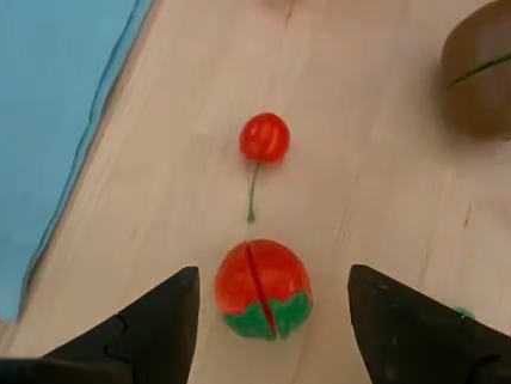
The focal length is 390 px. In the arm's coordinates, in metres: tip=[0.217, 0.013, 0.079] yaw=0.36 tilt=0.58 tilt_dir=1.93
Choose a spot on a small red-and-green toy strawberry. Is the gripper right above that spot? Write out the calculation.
Small red-and-green toy strawberry: at (262, 288)
Where the gripper would land: (256, 294)
Offset right in the picture: about 0.003 m
Offset up in the picture: about 0.002 m
Picture right, in the arm's axes = (cos(yaw), sin(yaw)) = (cos(0.36), sin(0.36)) = (0.936, 0.352)
Picture up, in the arm's axes = (-sin(yaw), cos(yaw)) = (-0.352, 0.936)
Move = offset right * picture right + offset up * picture up = 0.003 * (0.936, 0.352) + 0.002 * (-0.352, 0.936) = (0.002, 0.003) m
Target = tip + move = (0.217, 0.013) + (0.002, 0.003) = (0.219, 0.016) m
Distance to move = sqrt(0.002^2 + 0.003^2) = 0.004 m
Lined up (within 0.02 m)? 0.004 < 0.02, so yes
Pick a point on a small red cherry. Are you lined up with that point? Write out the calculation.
Small red cherry: at (264, 136)
Where the gripper would land: (256, 294)
Offset right in the picture: about 0.006 m
Offset up in the picture: about 0.077 m
Picture right, in the arm's axes = (cos(yaw), sin(yaw)) = (cos(0.36), sin(0.36)) = (0.936, 0.352)
Picture up, in the arm's axes = (-sin(yaw), cos(yaw)) = (-0.352, 0.936)
Move = offset right * picture right + offset up * picture up = 0.006 * (0.936, 0.352) + 0.077 * (-0.352, 0.936) = (-0.021, 0.074) m
Target = tip + move = (0.217, 0.013) + (-0.021, 0.074) = (0.196, 0.087) m
Distance to move = sqrt((-0.021)^2 + 0.074^2) = 0.077 m
Lined up (within 0.02 m)? 0.077 >= 0.02, so no
